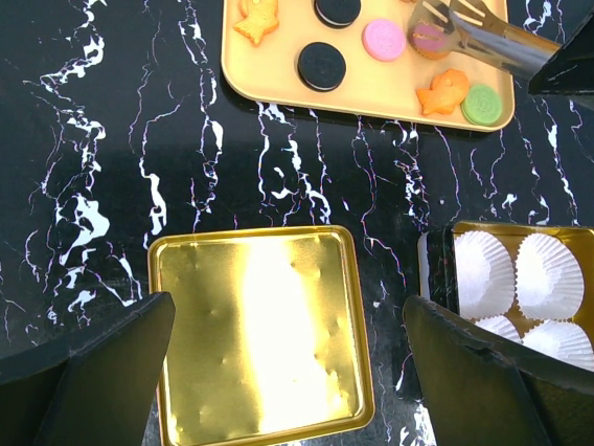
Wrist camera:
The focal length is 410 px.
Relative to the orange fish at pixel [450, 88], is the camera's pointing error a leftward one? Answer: yes
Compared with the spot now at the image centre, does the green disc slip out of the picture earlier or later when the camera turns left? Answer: earlier
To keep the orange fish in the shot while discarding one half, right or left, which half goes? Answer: left
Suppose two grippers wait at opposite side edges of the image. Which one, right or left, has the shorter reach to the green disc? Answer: right
